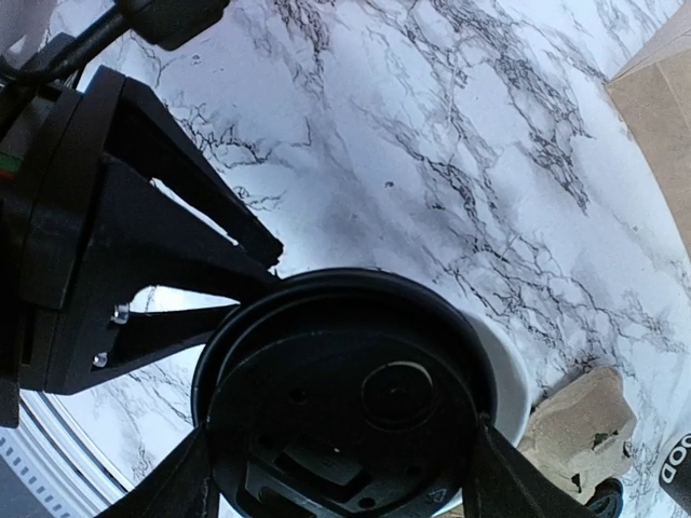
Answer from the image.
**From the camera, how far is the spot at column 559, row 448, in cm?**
~19.0 cm.

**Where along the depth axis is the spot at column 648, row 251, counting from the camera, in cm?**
~22.5 cm.

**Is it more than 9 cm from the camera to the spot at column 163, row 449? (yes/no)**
Yes.

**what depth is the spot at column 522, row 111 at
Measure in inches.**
~8.4 in.

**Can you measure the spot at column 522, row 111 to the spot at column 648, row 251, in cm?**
~15.6 cm.

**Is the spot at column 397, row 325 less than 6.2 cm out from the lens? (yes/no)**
No.

